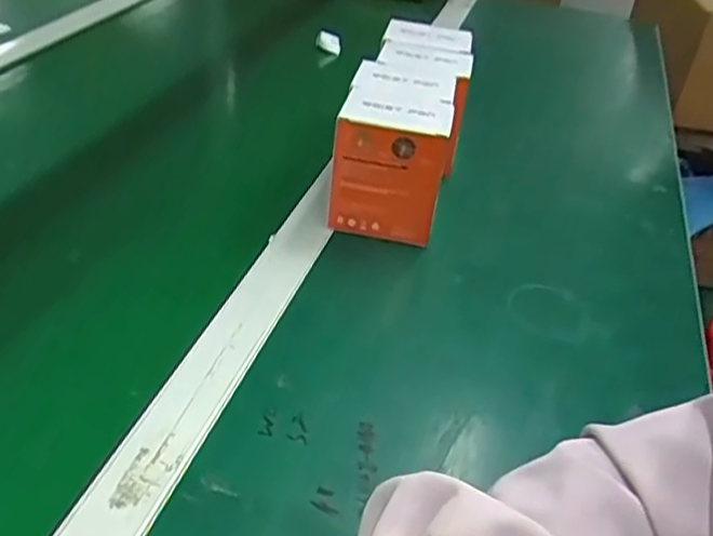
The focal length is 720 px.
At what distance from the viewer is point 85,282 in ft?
4.12

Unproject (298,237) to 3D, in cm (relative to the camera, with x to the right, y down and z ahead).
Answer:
(-4.7, -2.5, 59.1)

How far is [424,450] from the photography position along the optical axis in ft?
1.41

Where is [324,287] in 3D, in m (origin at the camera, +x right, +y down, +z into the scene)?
(-0.024, 0.015, 0.552)

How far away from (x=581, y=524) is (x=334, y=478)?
14.7cm

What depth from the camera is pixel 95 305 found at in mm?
1254

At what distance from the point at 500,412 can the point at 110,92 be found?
1418 millimetres

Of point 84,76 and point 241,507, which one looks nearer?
point 241,507

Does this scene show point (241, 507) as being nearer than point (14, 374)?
Yes

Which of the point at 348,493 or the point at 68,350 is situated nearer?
the point at 348,493

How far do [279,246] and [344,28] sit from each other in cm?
86.1

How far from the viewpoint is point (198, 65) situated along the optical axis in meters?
1.49

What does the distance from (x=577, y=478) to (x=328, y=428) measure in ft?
0.53

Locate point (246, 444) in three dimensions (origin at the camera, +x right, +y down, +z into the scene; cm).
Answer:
(-6.3, 10.2, 41.7)

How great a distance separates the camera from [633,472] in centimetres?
32.0

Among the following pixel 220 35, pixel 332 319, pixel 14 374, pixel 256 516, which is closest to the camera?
pixel 256 516

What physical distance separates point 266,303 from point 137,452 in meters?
0.15

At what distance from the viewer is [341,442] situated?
1.398 ft

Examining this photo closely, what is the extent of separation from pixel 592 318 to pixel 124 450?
13.27 inches

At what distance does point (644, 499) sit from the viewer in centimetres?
30.9

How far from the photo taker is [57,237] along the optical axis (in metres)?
1.31

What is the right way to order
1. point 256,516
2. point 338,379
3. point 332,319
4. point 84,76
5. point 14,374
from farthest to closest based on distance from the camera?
point 84,76
point 14,374
point 332,319
point 338,379
point 256,516

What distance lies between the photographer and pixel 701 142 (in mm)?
1351
